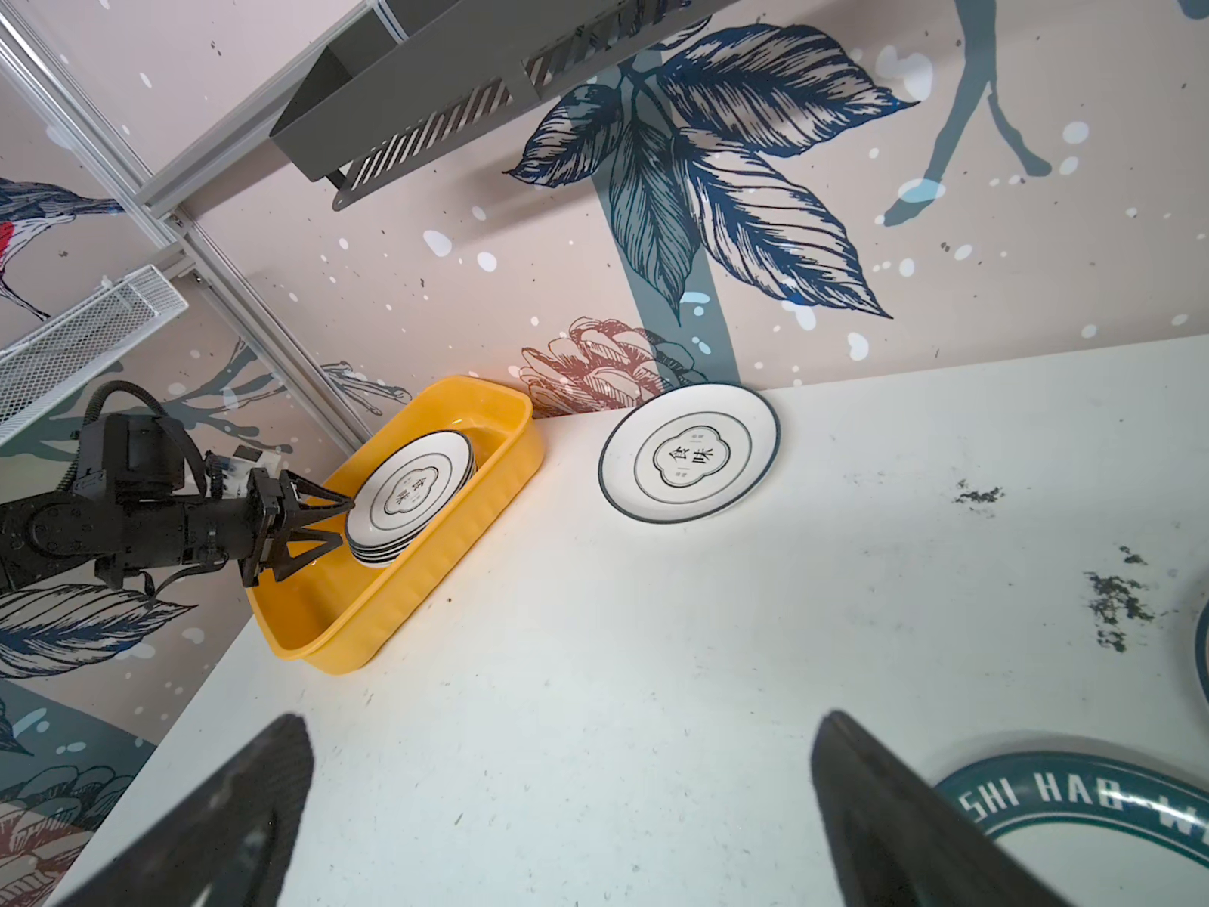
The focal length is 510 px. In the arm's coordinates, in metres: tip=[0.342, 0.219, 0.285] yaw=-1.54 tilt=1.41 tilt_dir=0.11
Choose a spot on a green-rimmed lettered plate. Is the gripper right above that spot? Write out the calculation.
Green-rimmed lettered plate: pixel (1111, 809)
Going straight down, the gripper lands: below the picture
Error right in the picture ≈ 0.159 m
Error up in the picture ≈ 0.044 m
Picture right, in the arm's axes = (cos(yaw), sin(yaw)) = (cos(-1.54), sin(-1.54)) = (0.031, -1.000)
Picture up, in the arm's axes = (-sin(yaw), cos(yaw)) = (1.000, 0.031)
Move = error right · picture right + error up · picture up = 0.159 · (0.031, -1.000) + 0.044 · (1.000, 0.031) = (0.049, -0.158) m
Target = tip + move = (0.342, 0.219) + (0.049, -0.158) = (0.391, 0.061) m
Distance to move = √(0.049² + (-0.158)²) = 0.165 m
Lined up (within 0.02 m)? 0.165 ≥ 0.02, so no
